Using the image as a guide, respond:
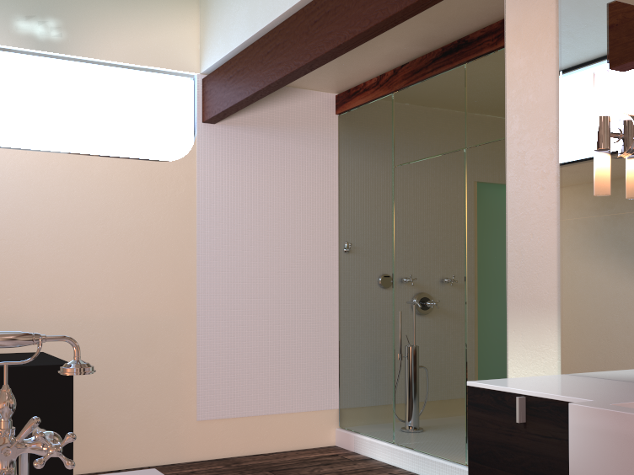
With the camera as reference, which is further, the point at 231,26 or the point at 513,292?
the point at 231,26

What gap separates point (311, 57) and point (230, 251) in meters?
1.67

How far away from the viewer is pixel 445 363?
14.0ft

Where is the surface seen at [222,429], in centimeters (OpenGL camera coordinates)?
(-62, -127, -483)

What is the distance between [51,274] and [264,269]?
1387 mm

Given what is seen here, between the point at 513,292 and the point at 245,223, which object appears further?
the point at 245,223

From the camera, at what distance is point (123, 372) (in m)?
4.52

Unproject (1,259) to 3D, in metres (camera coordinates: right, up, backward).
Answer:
(-1.81, -0.13, -4.22)

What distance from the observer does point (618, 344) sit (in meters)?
2.02

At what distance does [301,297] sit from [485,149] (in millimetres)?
1728

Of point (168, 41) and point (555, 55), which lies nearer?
point (555, 55)

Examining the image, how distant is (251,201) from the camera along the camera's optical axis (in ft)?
16.5

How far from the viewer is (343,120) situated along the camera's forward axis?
5371 millimetres

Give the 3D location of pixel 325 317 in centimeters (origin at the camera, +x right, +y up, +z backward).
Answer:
(6, -57, -524)

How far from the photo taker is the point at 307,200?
17.2ft

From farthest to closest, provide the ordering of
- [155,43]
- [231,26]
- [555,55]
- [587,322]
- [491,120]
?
[155,43], [231,26], [491,120], [555,55], [587,322]

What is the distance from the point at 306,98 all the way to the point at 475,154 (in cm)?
160

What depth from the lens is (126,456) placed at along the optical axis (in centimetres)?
451

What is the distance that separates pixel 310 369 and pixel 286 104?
6.05ft

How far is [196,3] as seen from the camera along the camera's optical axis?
197 inches

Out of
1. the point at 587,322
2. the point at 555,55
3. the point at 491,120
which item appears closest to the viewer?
the point at 587,322

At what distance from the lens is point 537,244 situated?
2.31m

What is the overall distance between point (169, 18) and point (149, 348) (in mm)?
2126
